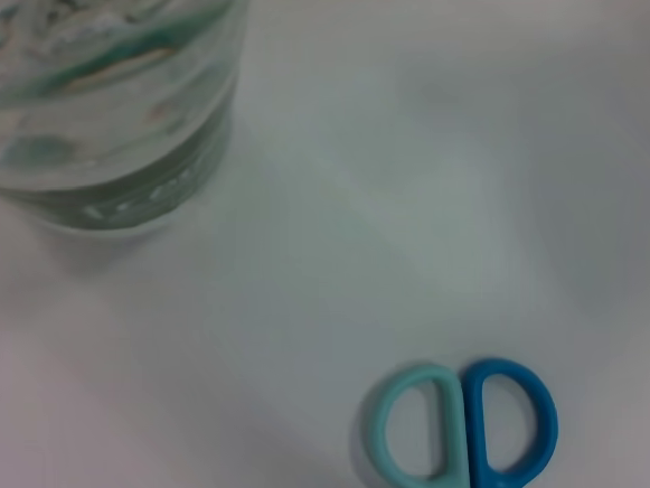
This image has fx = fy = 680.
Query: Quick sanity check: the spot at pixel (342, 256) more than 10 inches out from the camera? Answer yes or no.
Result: no
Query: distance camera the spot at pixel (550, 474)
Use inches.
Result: The depth is 7.4 inches.
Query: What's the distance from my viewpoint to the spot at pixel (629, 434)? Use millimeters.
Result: It's 192 millimeters away.
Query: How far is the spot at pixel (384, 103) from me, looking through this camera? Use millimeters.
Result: Around 190 millimeters.
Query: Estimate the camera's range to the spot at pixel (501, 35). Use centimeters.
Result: It's roughly 19.7 centimeters from the lens.
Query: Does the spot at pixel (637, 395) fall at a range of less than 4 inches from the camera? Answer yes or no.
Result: no
